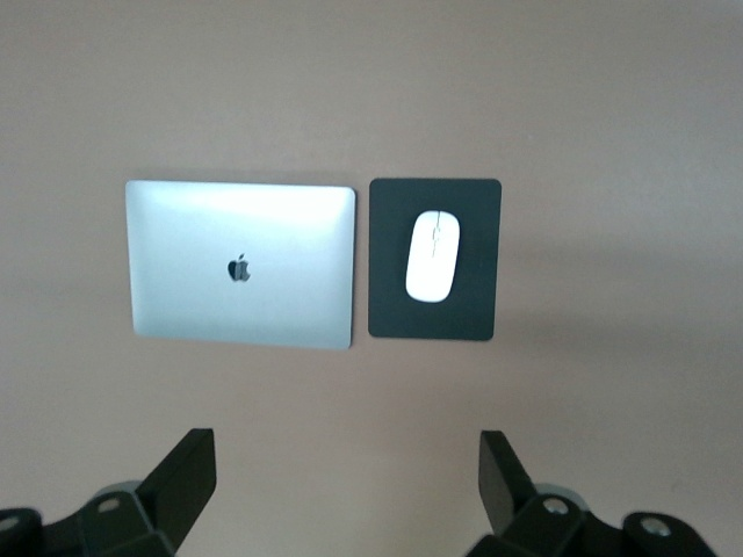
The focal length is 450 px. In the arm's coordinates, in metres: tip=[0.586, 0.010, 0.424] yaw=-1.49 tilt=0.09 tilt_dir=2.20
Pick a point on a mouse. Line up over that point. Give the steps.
Mouse: pixel (433, 257)
Where the gripper would land: (394, 286)
Gap right in the picture ≈ 0.050 m
Gap up in the picture ≈ 0.039 m
Picture right, in the arm's axes = (cos(yaw), sin(yaw)) = (cos(-1.49), sin(-1.49)) = (0.081, -0.997)
Picture up, in the arm's axes = (-sin(yaw), cos(yaw)) = (0.997, 0.081)
Move = gap right × picture right + gap up × picture up = 0.050 × (0.081, -0.997) + 0.039 × (0.997, 0.081) = (0.043, -0.047) m
Target = tip + move = (0.586, 0.010) + (0.043, -0.047) = (0.629, -0.037) m
Length of the move = √(0.043² + (-0.047)²) = 0.064 m
Already lined up (within 0.02 m)? 0.064 ≥ 0.02, so no
